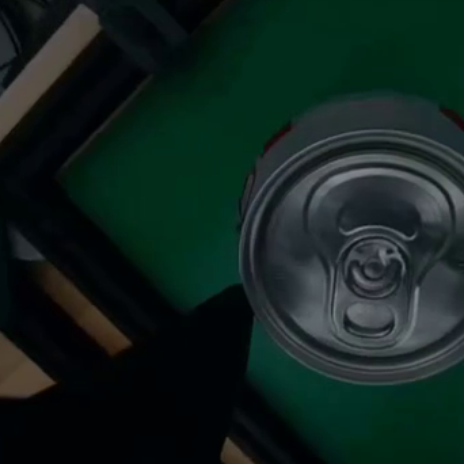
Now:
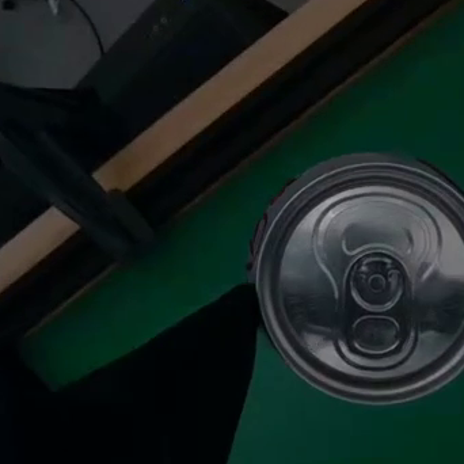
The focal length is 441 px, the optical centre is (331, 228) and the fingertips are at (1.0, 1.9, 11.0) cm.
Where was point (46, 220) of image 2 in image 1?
[74, 22]
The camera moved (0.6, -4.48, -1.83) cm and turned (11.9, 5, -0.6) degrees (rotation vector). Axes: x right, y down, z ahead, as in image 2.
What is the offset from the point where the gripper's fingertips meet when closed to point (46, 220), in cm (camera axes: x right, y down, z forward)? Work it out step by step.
Same point in image 1: (74, 22)
Lens distortion: small
Corrected for the turn = (74, 22) rotated by (-11.9, -5, 0.6) degrees = (43, 114)
Shift in y = 114 − 220 = -106 px
Pixels from centre = 114 − 228 = -114 px
Depth = (focal length × move down − pixels from centre × move ahead) / shift = (441 × (-4.48) − (-114) × (-1.83)) / (-106) = (-1975.68 − 208.62) / (-106) = -2184.3 / (-106) = 20.6 cm
Right of the camera = (x − centre x) × depth / focal length = (46 − 331) × 20.6 / 441 = -13.3 cm
Down from the camera = (y − centre y) × depth / focal length = (220 − 228) × 20.6 / 441 = -0.4 cm
Offset = (right, down, depth) − fingertips = (-13.3, -0.4, 20.6) − (1.0, 1.9, 11.0) = (-14.3, -2.3, 9.6) cm
Would closing now pinch that exact spot? no
